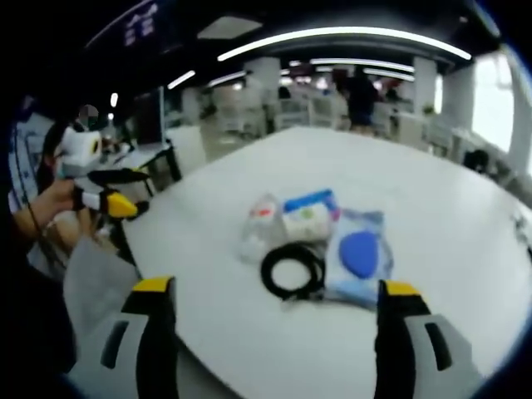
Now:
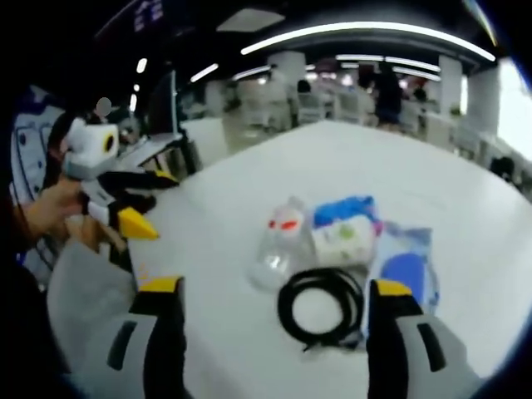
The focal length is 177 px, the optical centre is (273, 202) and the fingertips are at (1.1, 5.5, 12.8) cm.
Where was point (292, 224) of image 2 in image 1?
[267, 212]
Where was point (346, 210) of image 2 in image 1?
[310, 201]
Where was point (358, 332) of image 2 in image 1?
[323, 286]
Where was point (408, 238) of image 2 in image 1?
[364, 219]
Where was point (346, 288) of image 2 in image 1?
[312, 258]
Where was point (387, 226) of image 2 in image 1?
[345, 211]
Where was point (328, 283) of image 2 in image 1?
[298, 255]
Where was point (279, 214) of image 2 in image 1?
[258, 206]
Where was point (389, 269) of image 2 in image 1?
[347, 244]
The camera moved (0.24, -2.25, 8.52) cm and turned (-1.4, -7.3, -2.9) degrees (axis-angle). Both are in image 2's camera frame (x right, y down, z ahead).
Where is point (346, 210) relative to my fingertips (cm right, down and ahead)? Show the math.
Same point in image 1: (310, 201)
Lens distortion: too large to triangulate
Estimated depth ≈ 29.7 cm
Right of the camera ≈ 12.9 cm
Down from the camera ≈ 1.4 cm
From the fingertips = (right, down, depth) - fingertips = (12.9, 1.4, 29.7) - (1.1, 5.5, 12.8) = (11.8, -4.1, 16.9) cm
Between the fingers? no
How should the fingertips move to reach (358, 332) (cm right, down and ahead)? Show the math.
Same point in image 1: (323, 286)
Lens distortion: too large to triangulate
Estimated depth ≈ 14.5 cm
Right of the camera ≈ 9.7 cm
Down from the camera ≈ 14.9 cm
From the fingertips = (right, down, depth) - fingertips = (9.7, 14.9, 14.5) - (1.1, 5.5, 12.8) = (8.6, 9.4, 1.7) cm
Between the fingers? no
